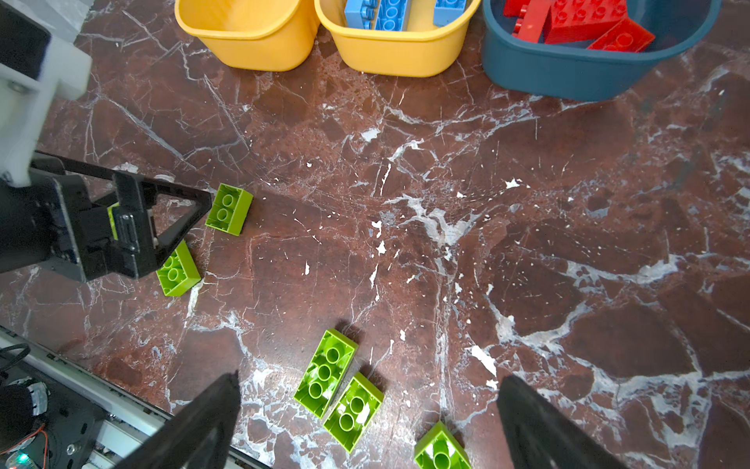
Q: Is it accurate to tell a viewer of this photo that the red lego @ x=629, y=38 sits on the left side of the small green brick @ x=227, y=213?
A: no
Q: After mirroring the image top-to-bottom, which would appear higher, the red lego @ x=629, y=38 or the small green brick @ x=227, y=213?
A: the small green brick
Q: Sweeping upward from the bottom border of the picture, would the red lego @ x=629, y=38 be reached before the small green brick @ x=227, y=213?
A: no
